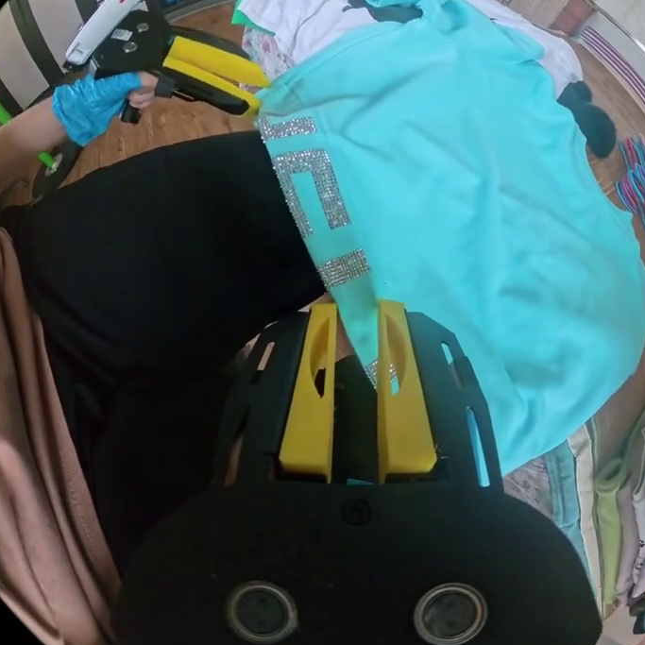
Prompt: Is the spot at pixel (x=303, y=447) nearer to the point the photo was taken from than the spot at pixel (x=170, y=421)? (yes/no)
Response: Yes

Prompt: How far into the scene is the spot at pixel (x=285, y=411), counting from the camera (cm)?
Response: 7.4 cm

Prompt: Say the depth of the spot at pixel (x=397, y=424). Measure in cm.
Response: 6.8 cm

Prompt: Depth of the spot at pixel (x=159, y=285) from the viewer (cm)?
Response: 19.6 cm

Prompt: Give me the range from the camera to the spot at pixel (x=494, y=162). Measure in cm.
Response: 24.5 cm

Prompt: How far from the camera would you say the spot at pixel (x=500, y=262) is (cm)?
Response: 23.3 cm

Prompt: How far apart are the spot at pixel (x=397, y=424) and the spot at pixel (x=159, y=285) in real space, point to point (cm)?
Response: 20.9 cm

